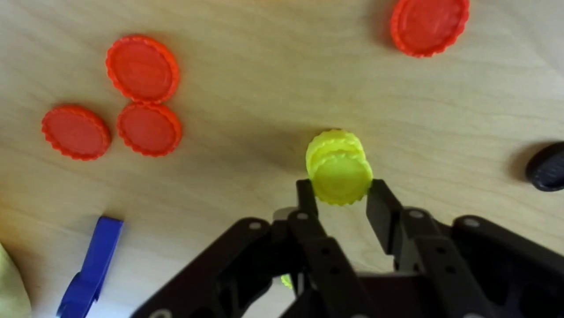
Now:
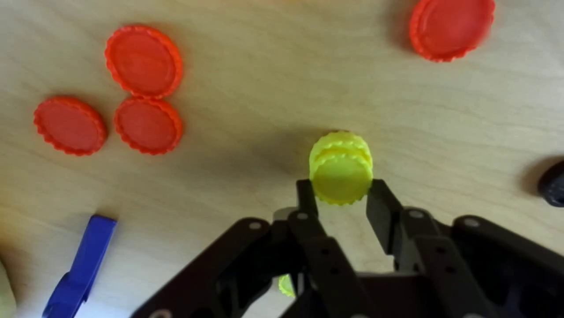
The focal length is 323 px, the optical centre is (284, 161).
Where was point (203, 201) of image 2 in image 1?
[205, 199]
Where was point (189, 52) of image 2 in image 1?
[184, 58]
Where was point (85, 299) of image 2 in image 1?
[96, 298]
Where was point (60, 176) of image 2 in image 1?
[68, 181]
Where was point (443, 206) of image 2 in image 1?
[435, 195]
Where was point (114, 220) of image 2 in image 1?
[121, 220]
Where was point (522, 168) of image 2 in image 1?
[509, 155]
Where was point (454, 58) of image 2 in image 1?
[434, 53]
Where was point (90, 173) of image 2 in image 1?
[96, 176]
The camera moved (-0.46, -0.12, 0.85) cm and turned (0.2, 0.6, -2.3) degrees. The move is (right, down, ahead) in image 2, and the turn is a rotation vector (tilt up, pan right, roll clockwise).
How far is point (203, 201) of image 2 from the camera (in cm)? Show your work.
Match in image 1: (205, 199)
Lens distortion: small
Without the rotation = (205, 199) rotated by (-0.2, -0.6, 2.3) degrees = (200, 197)
Shift in y = 197 - 201 = -4 px, too small to triangulate
Depth ≈ 19.8 cm
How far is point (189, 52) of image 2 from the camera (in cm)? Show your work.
Match in image 1: (184, 58)
Lens distortion: small
Without the rotation = (184, 58) rotated by (-0.2, -0.6, 2.3) degrees = (185, 55)
Shift in x = 185 - 189 = -4 px, too small to triangulate
Depth ≈ 14.4 cm
